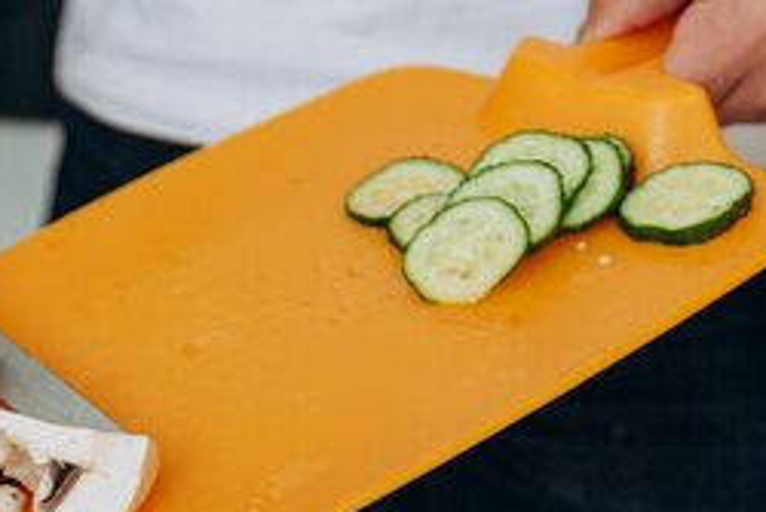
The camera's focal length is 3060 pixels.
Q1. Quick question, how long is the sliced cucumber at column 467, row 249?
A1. 42 mm

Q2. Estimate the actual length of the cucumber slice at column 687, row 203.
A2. 43 mm

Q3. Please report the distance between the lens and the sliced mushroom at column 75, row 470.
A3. 903 mm

